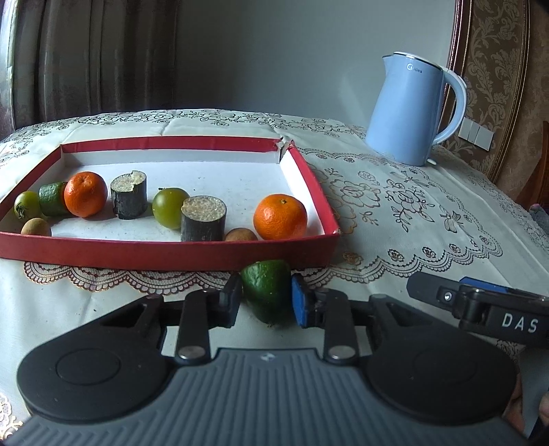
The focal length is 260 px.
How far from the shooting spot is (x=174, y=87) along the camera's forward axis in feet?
3.595

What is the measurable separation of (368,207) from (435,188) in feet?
0.680

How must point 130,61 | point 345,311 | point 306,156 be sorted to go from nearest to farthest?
point 345,311
point 306,156
point 130,61

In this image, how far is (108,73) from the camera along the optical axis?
0.667 metres

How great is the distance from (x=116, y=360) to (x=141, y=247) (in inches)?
4.11

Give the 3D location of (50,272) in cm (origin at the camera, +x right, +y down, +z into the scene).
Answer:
(-16.6, 4.3, 14.0)

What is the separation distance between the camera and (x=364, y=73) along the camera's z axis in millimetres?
854

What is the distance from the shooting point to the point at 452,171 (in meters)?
0.498

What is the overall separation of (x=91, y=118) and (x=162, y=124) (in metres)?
0.221

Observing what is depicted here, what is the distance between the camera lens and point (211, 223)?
0.562 ft

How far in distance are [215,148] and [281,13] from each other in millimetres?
917

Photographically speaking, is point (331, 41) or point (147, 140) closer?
point (147, 140)

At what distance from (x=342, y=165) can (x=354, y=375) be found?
14.33 inches

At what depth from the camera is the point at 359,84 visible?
88.5cm

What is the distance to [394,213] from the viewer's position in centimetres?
28.3

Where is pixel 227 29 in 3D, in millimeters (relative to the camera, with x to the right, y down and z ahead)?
(-175, -825, 895)

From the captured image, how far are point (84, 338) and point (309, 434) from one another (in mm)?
66

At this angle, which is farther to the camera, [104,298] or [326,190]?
[326,190]

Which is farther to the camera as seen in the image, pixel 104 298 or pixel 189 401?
pixel 104 298

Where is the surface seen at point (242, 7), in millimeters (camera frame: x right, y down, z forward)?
(-106, -905, 826)

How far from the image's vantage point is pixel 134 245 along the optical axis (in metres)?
0.143

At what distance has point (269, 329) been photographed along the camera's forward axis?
0.144 meters

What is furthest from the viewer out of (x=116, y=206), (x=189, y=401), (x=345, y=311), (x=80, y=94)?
(x=80, y=94)
